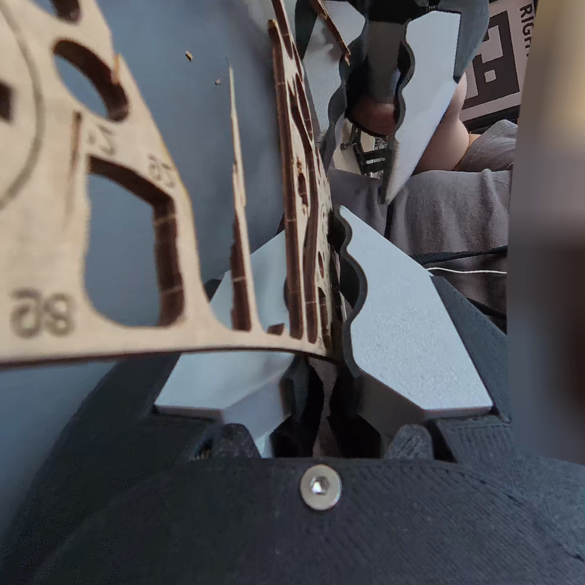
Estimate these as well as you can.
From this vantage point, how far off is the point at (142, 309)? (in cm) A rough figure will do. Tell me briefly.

Looking through the camera, the point at (142, 309) is about 10 cm away.

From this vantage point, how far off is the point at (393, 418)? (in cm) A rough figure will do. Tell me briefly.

Looking through the camera, the point at (393, 418) is about 7 cm away.

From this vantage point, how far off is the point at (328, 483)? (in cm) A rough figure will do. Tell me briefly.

Looking through the camera, the point at (328, 483) is about 6 cm away.

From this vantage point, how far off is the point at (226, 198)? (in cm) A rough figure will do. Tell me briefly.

Looking through the camera, the point at (226, 198) is about 13 cm away.

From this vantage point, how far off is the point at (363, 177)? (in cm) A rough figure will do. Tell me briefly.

Looking through the camera, the point at (363, 177) is about 32 cm away.

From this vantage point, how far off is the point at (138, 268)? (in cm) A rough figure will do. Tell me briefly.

Looking through the camera, the point at (138, 268) is about 10 cm away.

